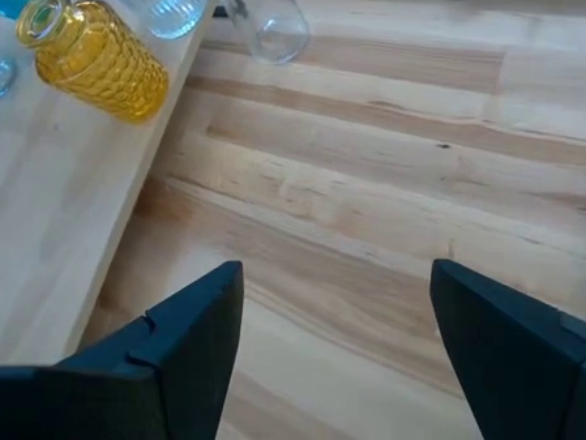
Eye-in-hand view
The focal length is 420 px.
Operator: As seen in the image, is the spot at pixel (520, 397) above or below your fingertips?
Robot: Below.
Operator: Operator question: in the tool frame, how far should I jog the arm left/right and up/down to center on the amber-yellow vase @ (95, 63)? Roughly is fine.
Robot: 16 cm to the left, then 5 cm up.
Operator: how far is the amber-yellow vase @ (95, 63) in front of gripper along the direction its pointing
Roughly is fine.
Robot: 22 cm.
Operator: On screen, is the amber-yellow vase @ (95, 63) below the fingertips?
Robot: No.
